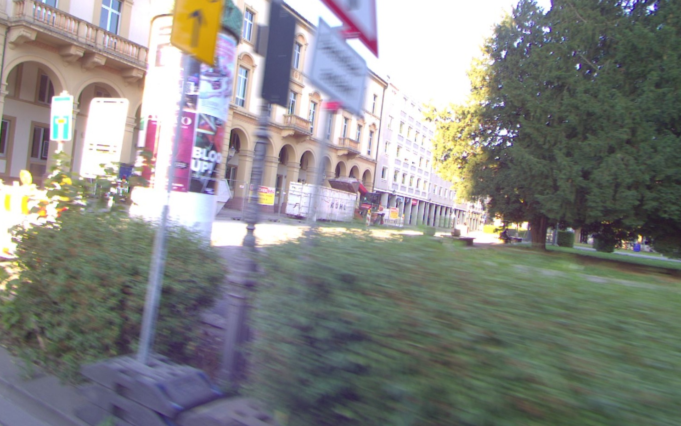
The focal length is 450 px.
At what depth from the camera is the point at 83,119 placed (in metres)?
26.1

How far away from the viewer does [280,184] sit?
44.0 metres

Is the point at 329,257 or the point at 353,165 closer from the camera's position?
the point at 329,257

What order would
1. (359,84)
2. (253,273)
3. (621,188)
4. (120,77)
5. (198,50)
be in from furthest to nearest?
(120,77)
(621,188)
(253,273)
(198,50)
(359,84)

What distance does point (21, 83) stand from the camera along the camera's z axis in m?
23.0

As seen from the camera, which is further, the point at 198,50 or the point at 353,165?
the point at 353,165

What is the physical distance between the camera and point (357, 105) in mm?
2302

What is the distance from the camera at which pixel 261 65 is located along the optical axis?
2740mm

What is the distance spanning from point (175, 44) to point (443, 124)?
29.8m

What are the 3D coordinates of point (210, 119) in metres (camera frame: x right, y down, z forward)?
(-2.05, -1.41, 7.04)

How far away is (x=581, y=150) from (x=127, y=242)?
16.3 m

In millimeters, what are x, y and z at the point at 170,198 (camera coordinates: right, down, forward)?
(-2635, -210, 6922)

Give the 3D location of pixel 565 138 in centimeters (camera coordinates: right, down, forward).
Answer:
(825, -264, 1693)

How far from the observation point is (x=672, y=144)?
13.2 meters

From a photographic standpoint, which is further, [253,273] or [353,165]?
[353,165]

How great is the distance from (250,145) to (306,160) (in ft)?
45.0

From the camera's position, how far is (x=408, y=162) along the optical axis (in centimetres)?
6200

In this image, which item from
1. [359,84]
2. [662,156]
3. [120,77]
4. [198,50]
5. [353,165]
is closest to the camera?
[359,84]

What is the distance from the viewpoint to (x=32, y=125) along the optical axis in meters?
23.8

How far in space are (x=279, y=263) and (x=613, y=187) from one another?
10990 millimetres

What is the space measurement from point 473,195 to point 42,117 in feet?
78.5

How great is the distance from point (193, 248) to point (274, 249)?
1.66 m

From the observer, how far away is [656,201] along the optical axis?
14272mm
